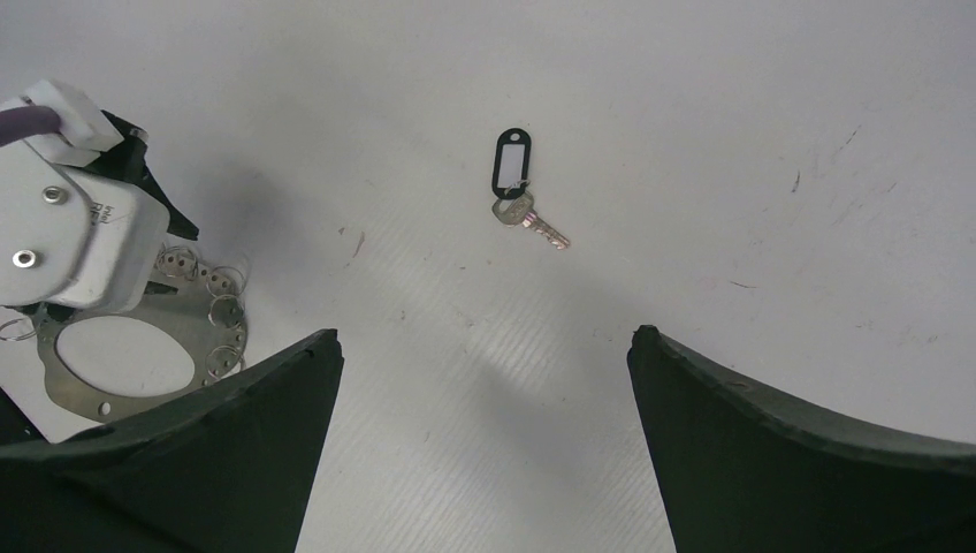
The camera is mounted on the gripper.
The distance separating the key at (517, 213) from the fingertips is 0.17 meters.
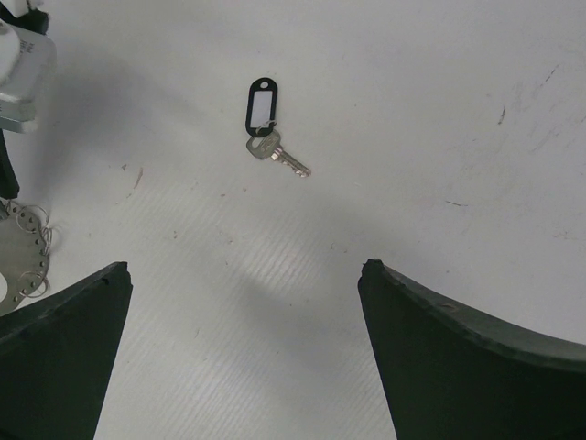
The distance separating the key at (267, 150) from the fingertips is 0.16 meters.
